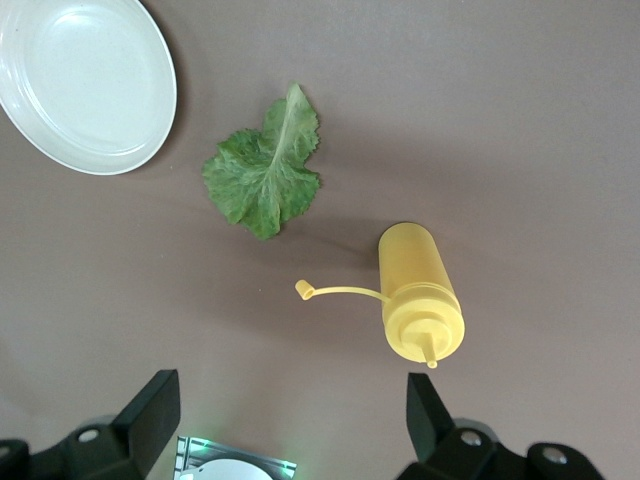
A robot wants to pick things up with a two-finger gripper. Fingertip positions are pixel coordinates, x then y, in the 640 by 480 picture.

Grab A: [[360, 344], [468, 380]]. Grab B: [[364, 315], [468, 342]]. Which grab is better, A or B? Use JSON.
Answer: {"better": "B", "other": "slips"}

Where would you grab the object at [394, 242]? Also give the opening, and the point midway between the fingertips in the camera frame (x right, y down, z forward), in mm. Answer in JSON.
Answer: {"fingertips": [[359, 308], [474, 343]], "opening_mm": 88, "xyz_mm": [69, 62, 280]}

